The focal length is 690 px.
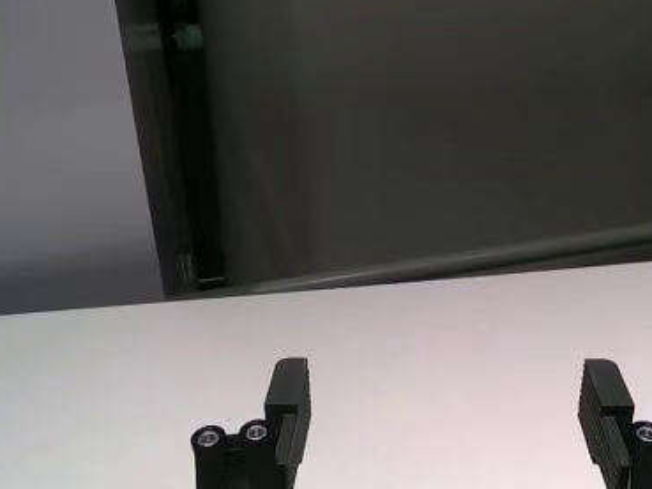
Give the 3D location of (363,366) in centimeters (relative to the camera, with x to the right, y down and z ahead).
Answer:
(2.1, 6.5, 37.6)

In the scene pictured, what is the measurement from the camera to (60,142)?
464 mm

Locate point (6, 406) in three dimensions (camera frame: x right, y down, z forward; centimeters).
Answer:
(-15.7, 8.0, 37.1)

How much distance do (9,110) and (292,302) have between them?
214mm

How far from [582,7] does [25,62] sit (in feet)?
2.234

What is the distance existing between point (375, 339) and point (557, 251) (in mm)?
443

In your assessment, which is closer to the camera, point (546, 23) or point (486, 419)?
point (486, 419)

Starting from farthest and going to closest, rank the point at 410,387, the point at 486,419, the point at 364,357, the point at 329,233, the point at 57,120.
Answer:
1. the point at 329,233
2. the point at 57,120
3. the point at 364,357
4. the point at 410,387
5. the point at 486,419

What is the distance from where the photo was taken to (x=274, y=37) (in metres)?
0.801

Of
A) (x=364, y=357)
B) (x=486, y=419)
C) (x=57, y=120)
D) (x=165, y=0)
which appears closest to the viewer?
(x=486, y=419)

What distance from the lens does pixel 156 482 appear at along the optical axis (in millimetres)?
312

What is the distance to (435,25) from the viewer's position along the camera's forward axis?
82.0 cm

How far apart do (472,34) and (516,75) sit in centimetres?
8.4

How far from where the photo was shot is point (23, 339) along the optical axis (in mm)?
429

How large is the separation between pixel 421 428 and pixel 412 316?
0.329 feet

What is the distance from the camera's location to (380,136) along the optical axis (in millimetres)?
867

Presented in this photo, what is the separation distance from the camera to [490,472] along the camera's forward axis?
0.297m

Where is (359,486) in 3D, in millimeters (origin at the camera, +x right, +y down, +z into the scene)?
(15, 101, 297)

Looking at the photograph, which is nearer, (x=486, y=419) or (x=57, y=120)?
(x=486, y=419)

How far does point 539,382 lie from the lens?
349 millimetres

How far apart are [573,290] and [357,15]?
490 mm

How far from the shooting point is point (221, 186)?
2.898 feet

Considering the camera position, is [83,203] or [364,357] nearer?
[364,357]
